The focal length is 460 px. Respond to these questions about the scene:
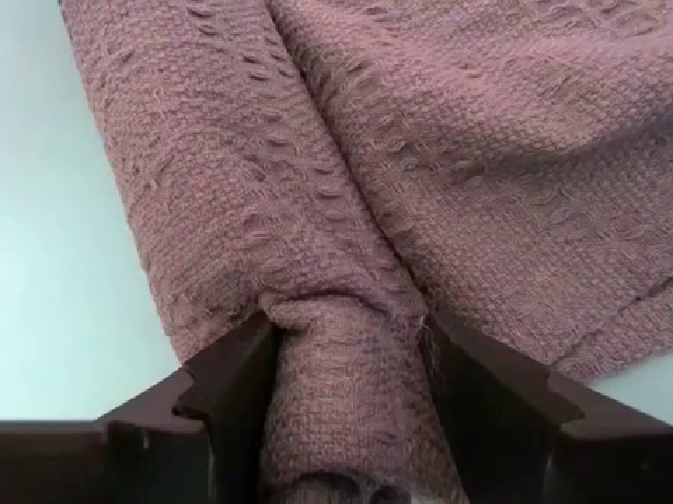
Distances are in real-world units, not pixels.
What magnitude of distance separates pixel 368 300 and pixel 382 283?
0.46 inches

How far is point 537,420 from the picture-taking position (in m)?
0.064

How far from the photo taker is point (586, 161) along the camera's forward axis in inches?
4.90

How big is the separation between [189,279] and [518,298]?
0.266 feet

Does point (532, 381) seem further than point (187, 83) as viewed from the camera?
No

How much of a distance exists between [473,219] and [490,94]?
0.036 metres

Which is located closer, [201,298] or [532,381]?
[532,381]

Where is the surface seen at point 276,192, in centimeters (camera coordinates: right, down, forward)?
(-1.4, -1.4, 10.8)

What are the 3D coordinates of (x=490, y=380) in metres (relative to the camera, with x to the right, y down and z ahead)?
(0.025, 0.021, 0.076)

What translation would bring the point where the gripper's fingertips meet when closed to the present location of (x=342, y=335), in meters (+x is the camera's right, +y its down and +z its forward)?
(-0.002, -0.002, -0.015)

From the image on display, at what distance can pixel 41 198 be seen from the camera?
167 millimetres

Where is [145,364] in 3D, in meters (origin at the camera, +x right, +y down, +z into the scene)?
(-0.060, 0.035, 0.137)

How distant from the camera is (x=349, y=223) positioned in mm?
117

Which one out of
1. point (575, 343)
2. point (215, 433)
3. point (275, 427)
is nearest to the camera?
point (215, 433)

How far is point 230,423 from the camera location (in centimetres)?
6.6

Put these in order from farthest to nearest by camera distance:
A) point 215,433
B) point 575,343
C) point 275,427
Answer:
point 575,343 → point 275,427 → point 215,433

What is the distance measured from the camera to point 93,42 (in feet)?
0.378

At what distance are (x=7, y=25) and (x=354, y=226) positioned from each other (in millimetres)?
201

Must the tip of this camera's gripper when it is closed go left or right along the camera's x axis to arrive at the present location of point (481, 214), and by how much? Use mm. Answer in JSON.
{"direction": "right", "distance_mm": 36}

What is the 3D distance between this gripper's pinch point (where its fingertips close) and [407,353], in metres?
0.014

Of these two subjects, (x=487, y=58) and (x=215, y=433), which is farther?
(x=487, y=58)

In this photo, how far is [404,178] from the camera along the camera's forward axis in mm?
127

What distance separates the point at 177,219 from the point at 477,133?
8.1 cm

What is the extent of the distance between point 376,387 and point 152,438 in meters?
0.058

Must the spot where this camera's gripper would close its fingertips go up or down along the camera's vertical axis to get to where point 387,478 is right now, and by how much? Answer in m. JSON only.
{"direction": "down", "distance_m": 0.023}

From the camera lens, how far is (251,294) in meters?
0.099

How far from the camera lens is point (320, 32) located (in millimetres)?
137
